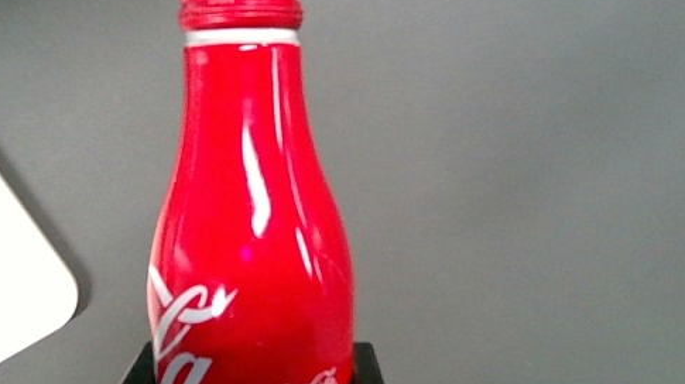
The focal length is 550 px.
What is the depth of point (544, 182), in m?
0.464
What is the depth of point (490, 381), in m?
0.499
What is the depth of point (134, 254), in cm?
45.1
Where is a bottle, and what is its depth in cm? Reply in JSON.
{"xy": [249, 273], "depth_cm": 11.3}
